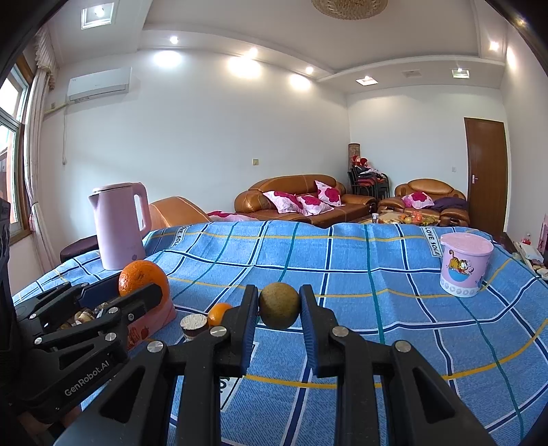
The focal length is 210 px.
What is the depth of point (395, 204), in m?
2.865
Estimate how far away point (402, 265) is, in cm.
34.6
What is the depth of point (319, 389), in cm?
15.1
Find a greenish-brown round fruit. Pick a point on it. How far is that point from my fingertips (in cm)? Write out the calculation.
Where the fingertips would meet: pixel (278, 294), depth: about 12.9 cm
Greenish-brown round fruit: pixel (278, 299), depth: about 10.8 cm
Ahead = object depth - fingertip depth = 10.8 - 12.9 = -2.1 cm
Right of the fingertips: about 0.0 cm
Down from the fingertips: about -0.3 cm
Distance = sqrt(ahead^2 + right^2 + down^2) = sqrt((-2.1)^2 + 0.0^2 + (-0.3)^2) = 2.1 cm
